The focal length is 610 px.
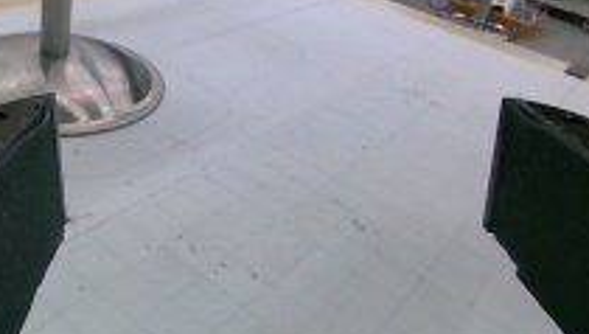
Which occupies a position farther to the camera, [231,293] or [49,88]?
[49,88]

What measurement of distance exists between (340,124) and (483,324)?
0.565ft

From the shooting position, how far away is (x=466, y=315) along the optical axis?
0.29 meters

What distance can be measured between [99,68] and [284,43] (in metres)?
0.19

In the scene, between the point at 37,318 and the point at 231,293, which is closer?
the point at 37,318

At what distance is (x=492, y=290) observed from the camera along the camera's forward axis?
31.0 cm

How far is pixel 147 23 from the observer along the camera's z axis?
0.50 m

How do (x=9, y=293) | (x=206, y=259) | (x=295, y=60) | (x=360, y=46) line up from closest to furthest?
(x=9, y=293) → (x=206, y=259) → (x=295, y=60) → (x=360, y=46)

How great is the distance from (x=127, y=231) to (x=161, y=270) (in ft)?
0.10

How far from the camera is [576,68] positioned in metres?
0.69

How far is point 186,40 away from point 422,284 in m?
0.28

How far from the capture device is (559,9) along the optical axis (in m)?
3.31

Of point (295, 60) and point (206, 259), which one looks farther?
point (295, 60)

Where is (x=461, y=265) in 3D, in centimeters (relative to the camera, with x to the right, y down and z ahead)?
(8.1, 4.8, 32.1)

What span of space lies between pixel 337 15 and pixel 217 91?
0.25 meters

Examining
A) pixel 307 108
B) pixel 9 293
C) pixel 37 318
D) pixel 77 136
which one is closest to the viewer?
pixel 9 293

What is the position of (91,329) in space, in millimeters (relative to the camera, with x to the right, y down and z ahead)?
(-78, 62, 232)

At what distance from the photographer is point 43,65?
37.1 cm

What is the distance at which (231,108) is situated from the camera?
0.41 m

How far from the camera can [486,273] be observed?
321mm

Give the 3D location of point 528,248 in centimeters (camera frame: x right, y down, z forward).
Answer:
(3.4, 1.2, 9.7)

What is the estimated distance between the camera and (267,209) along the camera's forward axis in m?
0.32

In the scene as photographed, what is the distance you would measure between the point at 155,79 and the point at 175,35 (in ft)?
0.32
